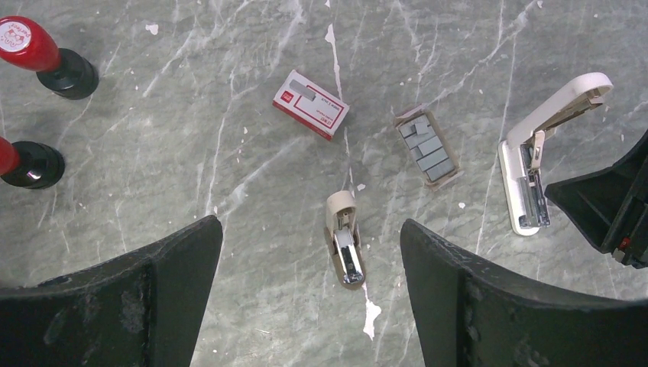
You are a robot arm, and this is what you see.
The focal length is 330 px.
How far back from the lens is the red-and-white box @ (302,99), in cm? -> 32.3 cm from the camera.
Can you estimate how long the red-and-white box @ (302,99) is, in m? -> I'd say 0.068 m.
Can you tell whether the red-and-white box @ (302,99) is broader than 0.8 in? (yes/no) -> yes
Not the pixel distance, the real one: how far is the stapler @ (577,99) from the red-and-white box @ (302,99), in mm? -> Estimated: 235 mm.
